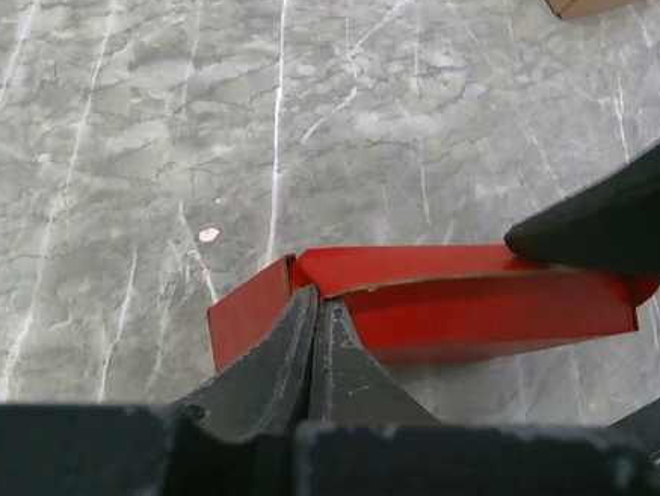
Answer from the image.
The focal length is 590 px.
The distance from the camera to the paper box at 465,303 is 168 mm.
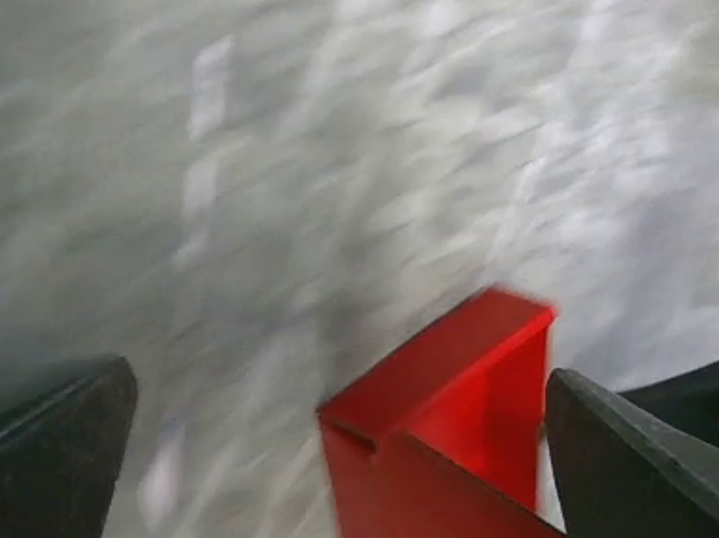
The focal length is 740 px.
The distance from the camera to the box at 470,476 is 174 mm.
